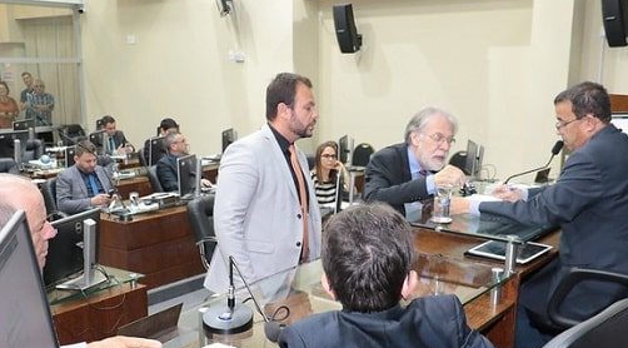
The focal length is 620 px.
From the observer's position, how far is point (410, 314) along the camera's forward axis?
1173mm

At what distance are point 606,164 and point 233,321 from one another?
5.44 ft

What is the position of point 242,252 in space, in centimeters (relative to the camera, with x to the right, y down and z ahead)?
(-28, 30, 239)

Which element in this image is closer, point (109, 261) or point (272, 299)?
point (272, 299)

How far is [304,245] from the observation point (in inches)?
104

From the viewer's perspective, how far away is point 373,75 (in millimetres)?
8184

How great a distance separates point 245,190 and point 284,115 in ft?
1.18

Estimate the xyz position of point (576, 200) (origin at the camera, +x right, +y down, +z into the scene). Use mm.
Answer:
(1056, 109, 2490)

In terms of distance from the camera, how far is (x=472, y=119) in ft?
24.4

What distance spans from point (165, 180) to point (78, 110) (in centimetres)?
601

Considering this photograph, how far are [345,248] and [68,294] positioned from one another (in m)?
2.12

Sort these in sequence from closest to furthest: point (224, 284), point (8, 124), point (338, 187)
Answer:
point (224, 284)
point (338, 187)
point (8, 124)

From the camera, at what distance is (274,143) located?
8.23 ft

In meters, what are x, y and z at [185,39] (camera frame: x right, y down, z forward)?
(-1.92, -2.01, 9.35)

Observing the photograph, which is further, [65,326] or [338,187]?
[338,187]

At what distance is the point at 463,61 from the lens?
293 inches

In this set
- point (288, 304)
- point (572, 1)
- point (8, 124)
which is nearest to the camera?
point (288, 304)

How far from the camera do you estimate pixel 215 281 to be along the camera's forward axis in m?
2.53

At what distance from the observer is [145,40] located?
32.2 feet

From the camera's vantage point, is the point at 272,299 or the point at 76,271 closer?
the point at 272,299

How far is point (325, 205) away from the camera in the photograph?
15.5 feet

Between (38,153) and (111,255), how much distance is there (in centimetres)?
365

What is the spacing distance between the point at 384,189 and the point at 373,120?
5.36m
